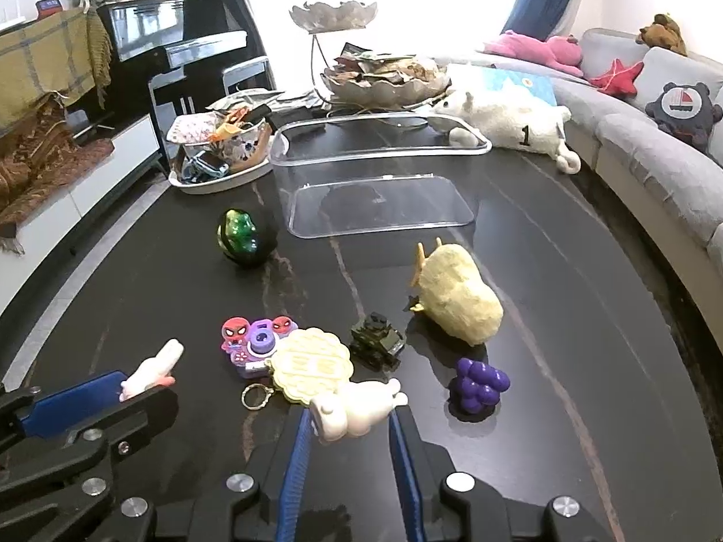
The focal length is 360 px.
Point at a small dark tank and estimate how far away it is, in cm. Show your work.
Location: (376, 340)
Edge pixels: (357, 323), (397, 364)
Size in the image = √((397 - 357)² + (364 - 323)²) = 57 px
Physical size ≈ 4.2 cm
Distance = focal length × physical size / size in the image = 360 × 4.2 / 57 = 26.5 cm
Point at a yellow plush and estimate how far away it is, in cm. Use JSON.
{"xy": [460, 293], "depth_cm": 23.9}
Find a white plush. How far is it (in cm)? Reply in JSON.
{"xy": [508, 117], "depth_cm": 50.9}
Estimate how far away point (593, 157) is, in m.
1.064
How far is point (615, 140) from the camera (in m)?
0.833
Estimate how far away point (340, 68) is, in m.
0.650
